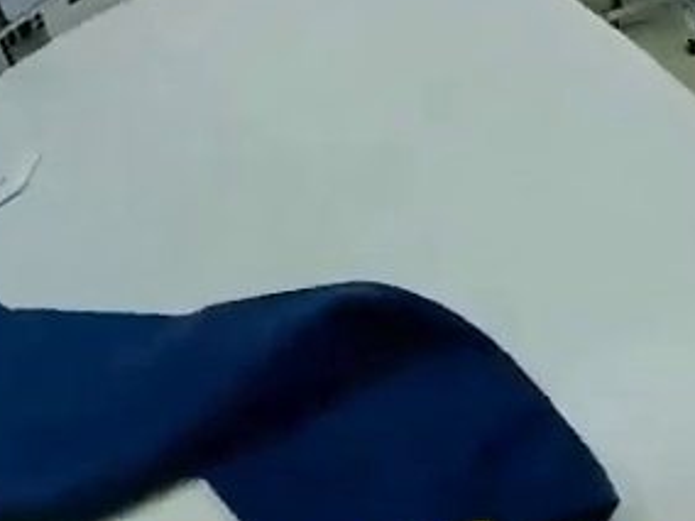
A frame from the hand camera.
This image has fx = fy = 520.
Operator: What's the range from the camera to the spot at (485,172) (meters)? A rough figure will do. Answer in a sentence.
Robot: Looking through the camera, the spot at (485,172) is about 0.23 meters away.
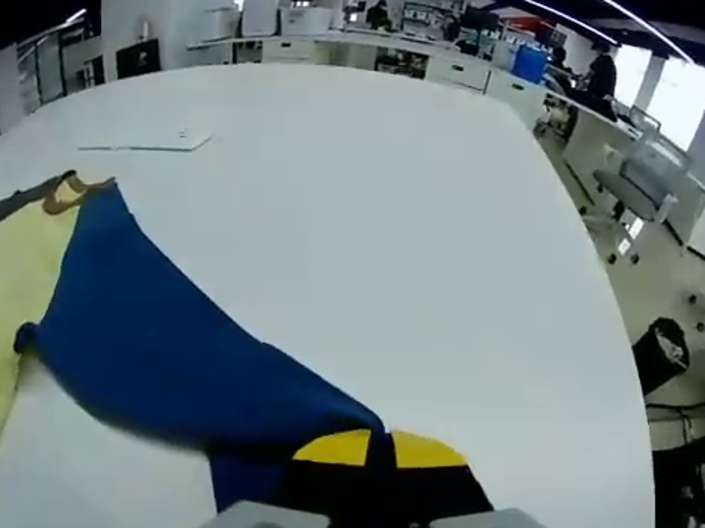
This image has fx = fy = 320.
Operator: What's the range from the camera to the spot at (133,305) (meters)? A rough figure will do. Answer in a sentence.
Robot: Looking through the camera, the spot at (133,305) is about 0.17 meters away.
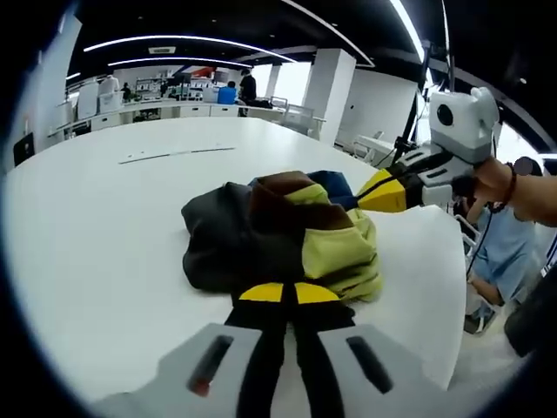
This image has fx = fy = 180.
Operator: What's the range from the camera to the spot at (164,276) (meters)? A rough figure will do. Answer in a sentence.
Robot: Looking through the camera, the spot at (164,276) is about 0.12 meters away.
